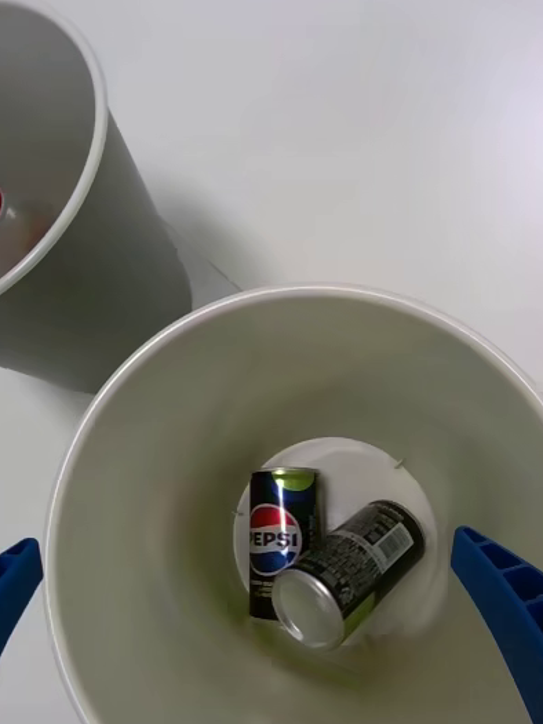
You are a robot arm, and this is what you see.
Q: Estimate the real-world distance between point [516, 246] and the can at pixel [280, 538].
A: about 29.7 centimeters
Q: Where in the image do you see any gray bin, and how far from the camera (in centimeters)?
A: [126, 283], 34.2 centimeters
